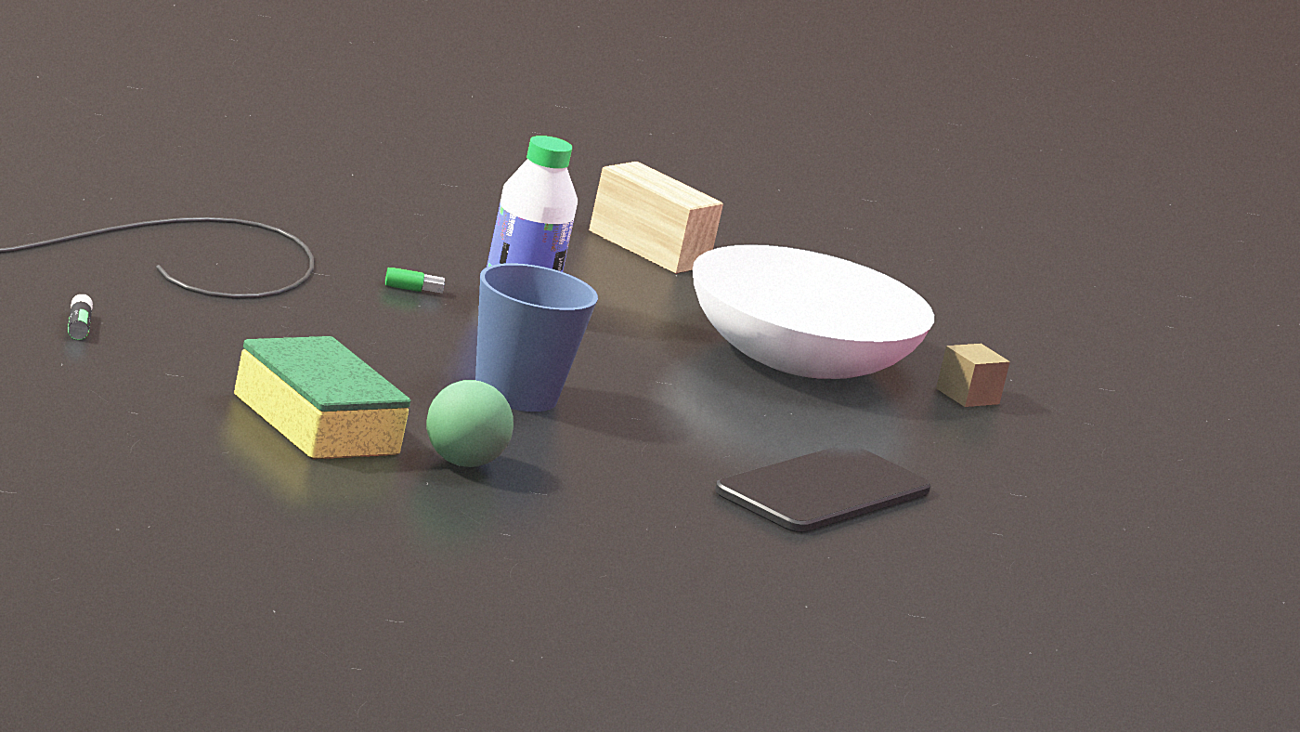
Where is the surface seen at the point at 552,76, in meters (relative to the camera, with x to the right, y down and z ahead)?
(-0.080, -0.236, 4.201)

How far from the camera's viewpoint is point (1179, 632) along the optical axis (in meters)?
3.363

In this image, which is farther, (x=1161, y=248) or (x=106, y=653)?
(x=1161, y=248)

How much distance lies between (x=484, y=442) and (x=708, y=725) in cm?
35.0

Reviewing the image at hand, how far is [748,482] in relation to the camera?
3429mm

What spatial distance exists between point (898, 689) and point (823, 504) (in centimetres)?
26.6

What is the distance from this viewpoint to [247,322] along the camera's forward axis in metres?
3.535

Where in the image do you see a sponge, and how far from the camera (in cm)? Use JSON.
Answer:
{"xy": [322, 397], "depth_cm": 332.5}

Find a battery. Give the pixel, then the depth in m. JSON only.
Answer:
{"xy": [80, 317], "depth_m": 3.440}

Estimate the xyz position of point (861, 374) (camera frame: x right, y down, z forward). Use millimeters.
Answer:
(150, 6, 3652)

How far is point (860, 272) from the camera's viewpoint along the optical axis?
3.757m

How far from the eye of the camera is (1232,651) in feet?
10.993

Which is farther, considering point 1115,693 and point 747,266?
point 747,266

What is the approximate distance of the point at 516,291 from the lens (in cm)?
352.2

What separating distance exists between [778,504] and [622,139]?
74.2cm

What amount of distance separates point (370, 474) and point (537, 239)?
35.9cm

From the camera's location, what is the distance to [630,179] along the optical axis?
150.71 inches

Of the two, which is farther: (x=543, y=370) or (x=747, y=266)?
(x=747, y=266)

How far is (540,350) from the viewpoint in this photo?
3.466 meters
